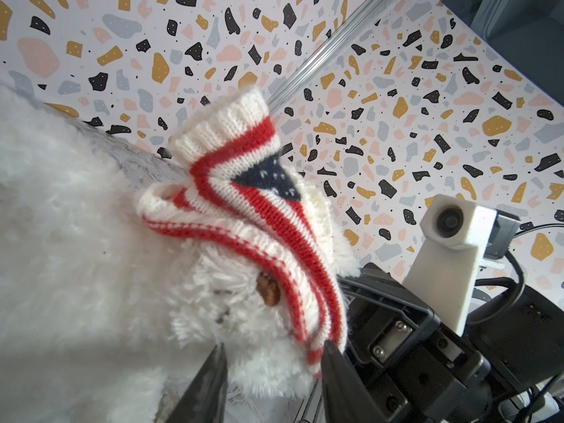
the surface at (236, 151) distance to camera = 9.7cm.
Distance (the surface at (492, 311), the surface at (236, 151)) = 23.7cm.
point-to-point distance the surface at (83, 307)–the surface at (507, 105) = 98.6cm.
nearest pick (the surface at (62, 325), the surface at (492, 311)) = The surface at (62, 325).
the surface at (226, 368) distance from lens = 8.5cm.
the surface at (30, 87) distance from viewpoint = 43.7cm.
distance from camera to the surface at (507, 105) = 70.2cm.
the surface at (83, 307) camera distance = 8.9cm.
